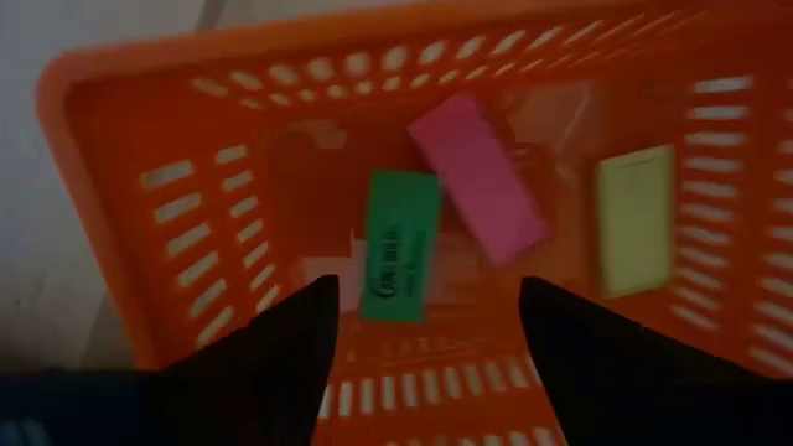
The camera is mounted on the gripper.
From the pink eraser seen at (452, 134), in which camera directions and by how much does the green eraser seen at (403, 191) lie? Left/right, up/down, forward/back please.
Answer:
1.4 cm left; 1.6 cm down; 0.3 cm forward
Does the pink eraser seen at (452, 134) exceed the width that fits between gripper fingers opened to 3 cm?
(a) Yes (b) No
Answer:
b
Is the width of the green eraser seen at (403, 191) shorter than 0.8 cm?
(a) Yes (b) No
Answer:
b
